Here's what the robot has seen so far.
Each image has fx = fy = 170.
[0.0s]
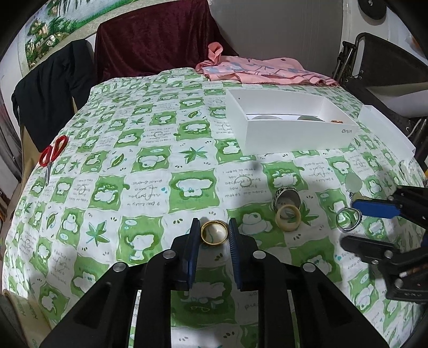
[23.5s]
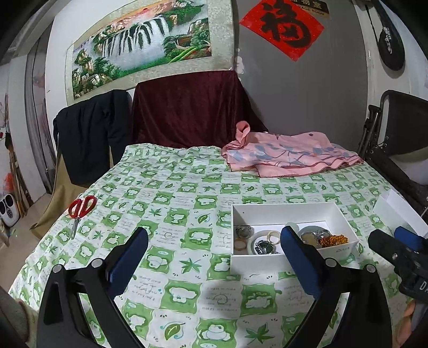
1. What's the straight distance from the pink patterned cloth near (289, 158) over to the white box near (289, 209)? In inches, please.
10.5 inches
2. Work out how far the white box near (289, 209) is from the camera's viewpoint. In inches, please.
9.5 inches
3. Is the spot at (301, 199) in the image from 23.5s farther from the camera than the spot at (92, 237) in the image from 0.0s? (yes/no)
Yes
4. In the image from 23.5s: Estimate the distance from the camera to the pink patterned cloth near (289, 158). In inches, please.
18.1 inches
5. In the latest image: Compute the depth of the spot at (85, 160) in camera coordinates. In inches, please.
26.5 inches
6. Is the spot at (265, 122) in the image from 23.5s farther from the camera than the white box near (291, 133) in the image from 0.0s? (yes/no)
Yes
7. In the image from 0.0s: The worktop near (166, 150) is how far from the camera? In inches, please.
7.4 inches
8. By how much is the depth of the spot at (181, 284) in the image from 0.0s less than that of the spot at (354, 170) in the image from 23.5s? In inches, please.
13.8 inches
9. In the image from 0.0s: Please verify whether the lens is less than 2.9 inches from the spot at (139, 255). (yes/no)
No
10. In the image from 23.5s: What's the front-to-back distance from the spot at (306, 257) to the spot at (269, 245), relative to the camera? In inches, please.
5.7 inches
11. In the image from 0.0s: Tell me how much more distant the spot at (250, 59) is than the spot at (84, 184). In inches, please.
16.7 inches
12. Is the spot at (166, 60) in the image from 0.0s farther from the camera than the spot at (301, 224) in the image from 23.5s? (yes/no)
Yes
